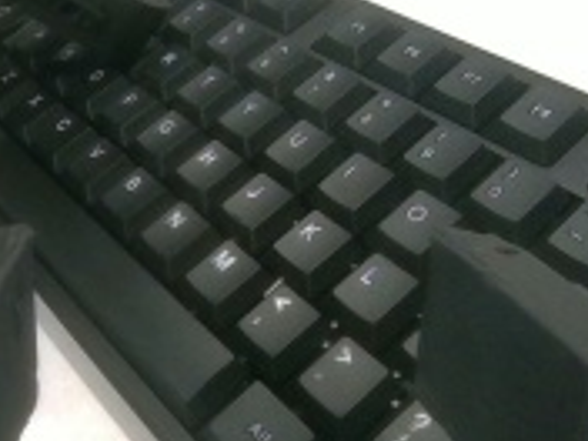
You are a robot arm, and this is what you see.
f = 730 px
In this image, the depth of the point at (202, 35) is roughly 22.5 cm.
The Euclidean distance from the point at (31, 205) to the point at (175, 315) measures 6.1 cm.
In the real scene, the point at (446, 422) and the point at (11, 322) are separated by 5.7 cm, point to point.
Measured from the camera, the point at (175, 315) is 16.4 cm away.
The point at (345, 362) appears at a camera distance of 15.0 cm.
Measured point to point, the point at (462, 315) and the point at (345, 362) are 6.0 cm apart.
